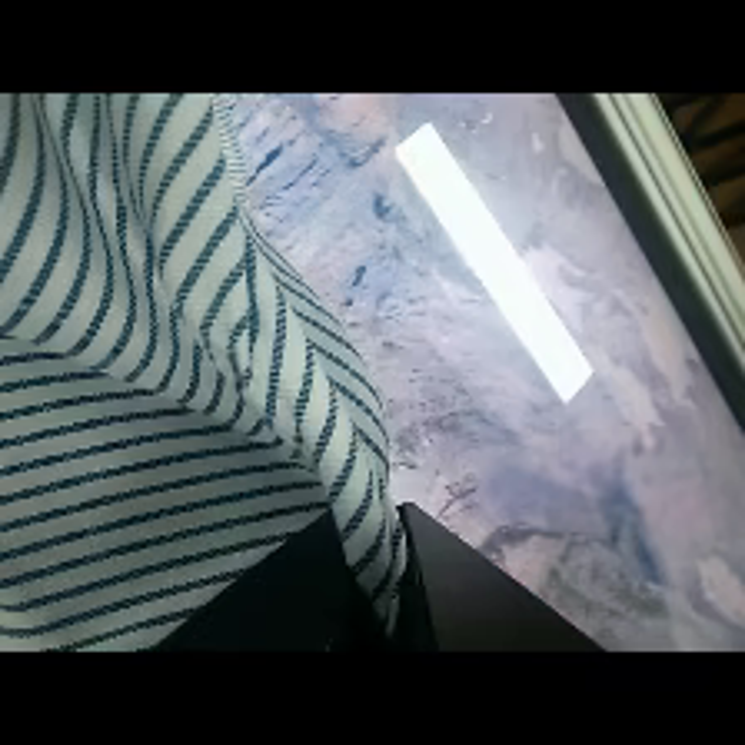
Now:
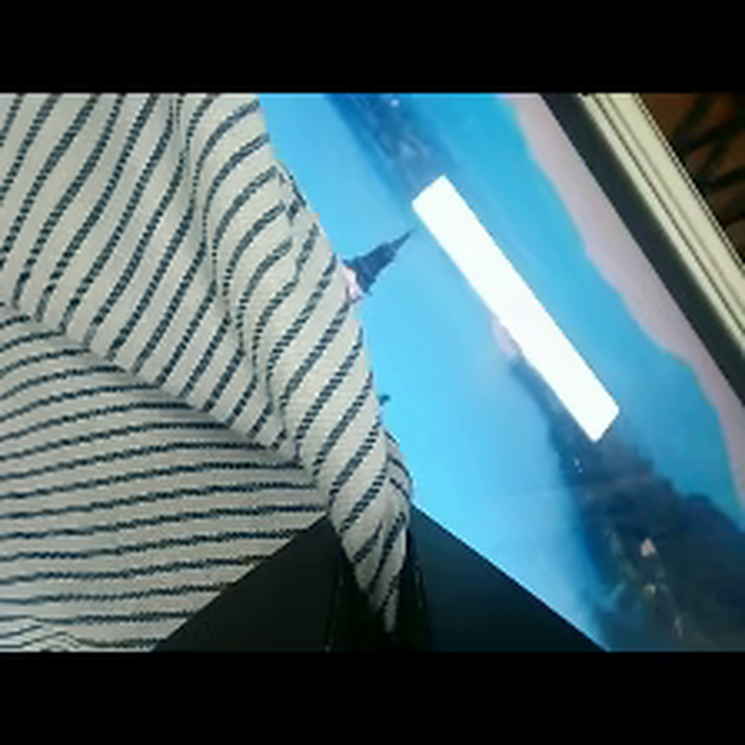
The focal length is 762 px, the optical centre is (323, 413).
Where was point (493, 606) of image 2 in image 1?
on the gripper
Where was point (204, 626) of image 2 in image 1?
on the gripper
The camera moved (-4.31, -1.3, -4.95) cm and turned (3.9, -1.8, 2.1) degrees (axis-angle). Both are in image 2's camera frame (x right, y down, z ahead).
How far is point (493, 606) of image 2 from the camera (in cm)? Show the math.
In image 1: it moves with the camera, so can't triangulate
Estimated depth ≈ 11.9 cm
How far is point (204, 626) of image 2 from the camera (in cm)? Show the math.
In image 1: it moves with the camera, so can't triangulate
Estimated depth ≈ 10.9 cm
